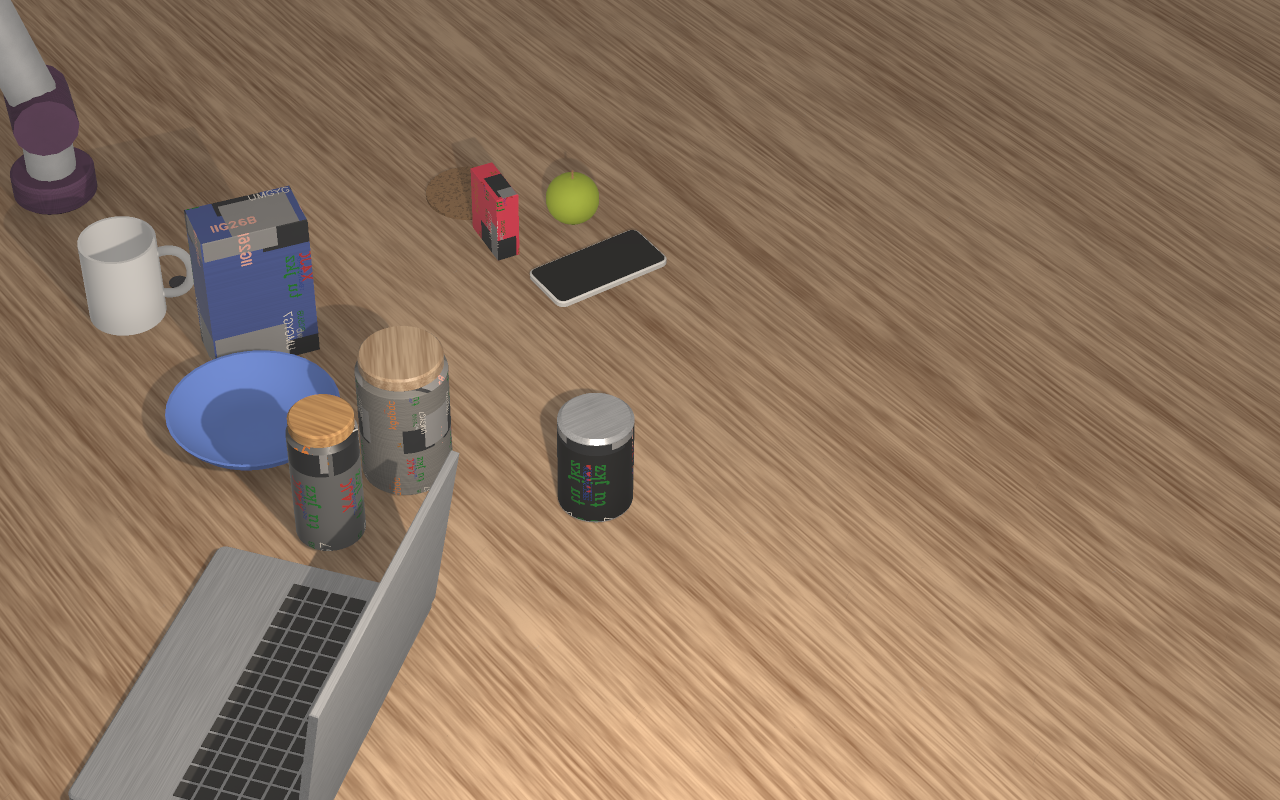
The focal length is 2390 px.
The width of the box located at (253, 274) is 0.12 metres.
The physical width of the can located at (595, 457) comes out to 0.07 metres.
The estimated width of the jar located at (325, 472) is 0.06 metres.
